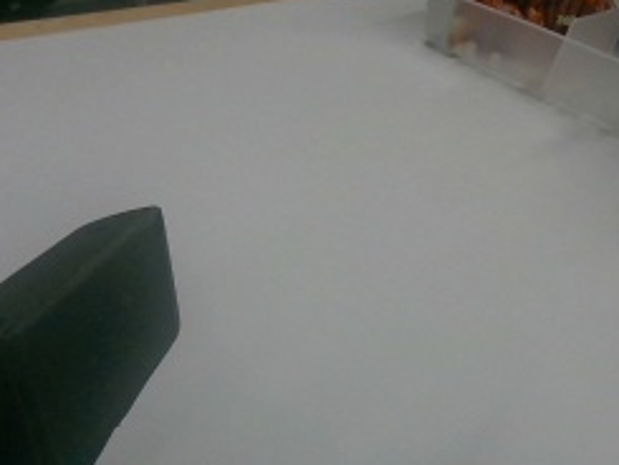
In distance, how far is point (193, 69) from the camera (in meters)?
0.395

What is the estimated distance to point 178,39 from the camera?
16.96 inches

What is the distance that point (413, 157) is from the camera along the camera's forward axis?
1.105 feet

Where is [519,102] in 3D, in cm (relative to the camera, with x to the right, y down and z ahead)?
(16.6, -10.3, 41.8)

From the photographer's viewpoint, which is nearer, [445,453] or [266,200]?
[445,453]

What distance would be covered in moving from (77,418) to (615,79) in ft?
1.354

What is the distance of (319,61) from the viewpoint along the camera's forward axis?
17.05 inches

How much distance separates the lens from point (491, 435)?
0.190 m

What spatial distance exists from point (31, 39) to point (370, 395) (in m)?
0.342

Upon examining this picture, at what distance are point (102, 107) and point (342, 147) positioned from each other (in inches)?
5.56

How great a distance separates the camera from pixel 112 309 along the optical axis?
76 mm

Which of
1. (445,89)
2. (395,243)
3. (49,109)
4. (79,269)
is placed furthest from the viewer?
(445,89)

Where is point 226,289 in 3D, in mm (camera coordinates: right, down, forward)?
(-34, 24, 237)

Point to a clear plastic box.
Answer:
(602, 54)

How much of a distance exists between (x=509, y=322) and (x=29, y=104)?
11.28 inches

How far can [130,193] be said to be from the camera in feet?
0.924

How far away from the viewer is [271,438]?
7.30 inches

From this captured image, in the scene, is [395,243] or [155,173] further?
[155,173]
